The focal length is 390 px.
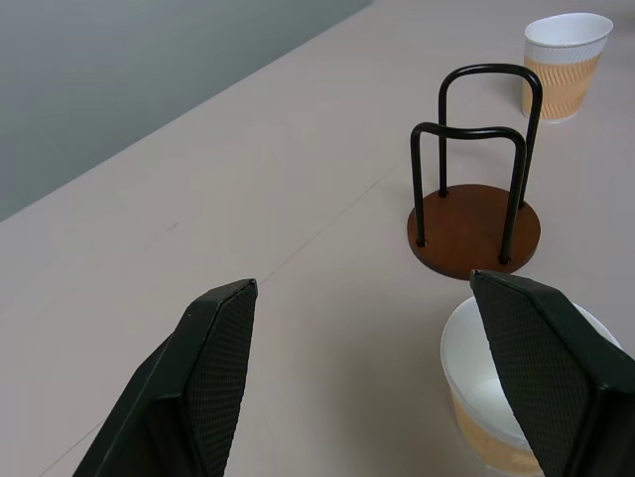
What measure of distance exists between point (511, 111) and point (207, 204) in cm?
35.1

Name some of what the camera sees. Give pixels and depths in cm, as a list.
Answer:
- holder (474, 227): 31.6 cm

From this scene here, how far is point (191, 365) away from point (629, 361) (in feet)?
0.232

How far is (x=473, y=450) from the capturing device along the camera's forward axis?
211 millimetres

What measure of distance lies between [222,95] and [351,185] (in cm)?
36.0

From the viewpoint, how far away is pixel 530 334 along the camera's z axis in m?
0.075

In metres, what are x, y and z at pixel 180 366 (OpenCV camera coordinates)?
(-0.023, 0.021, 0.064)

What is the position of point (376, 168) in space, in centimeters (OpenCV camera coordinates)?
(6.2, -7.6, 41.3)

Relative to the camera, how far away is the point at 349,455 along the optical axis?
8.81 inches

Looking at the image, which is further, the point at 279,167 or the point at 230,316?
the point at 279,167

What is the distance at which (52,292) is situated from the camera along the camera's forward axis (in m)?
0.396

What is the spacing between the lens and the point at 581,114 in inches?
15.86

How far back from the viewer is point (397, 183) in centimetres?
38.9

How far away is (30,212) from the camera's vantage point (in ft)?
1.722

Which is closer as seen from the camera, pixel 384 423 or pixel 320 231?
pixel 384 423

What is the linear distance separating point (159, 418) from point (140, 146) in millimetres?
606

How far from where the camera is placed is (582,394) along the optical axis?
0.200 ft

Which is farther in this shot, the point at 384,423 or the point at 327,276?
the point at 327,276
